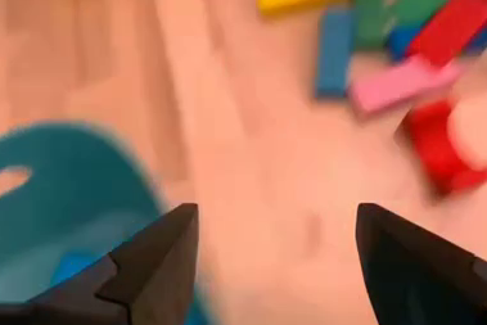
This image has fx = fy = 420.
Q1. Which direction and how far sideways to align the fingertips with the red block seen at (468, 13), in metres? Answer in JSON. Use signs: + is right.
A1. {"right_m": 0.150}

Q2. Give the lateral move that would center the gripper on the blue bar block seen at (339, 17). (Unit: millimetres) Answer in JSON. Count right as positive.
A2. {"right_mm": 68}

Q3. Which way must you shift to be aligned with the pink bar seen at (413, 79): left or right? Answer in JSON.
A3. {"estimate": "right"}

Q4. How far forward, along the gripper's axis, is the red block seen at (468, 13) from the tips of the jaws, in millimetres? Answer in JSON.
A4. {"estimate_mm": 207}

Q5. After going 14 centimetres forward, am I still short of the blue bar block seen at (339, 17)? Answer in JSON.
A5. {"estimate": true}

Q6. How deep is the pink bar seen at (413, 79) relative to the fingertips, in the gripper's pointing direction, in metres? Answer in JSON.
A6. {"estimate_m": 0.200}

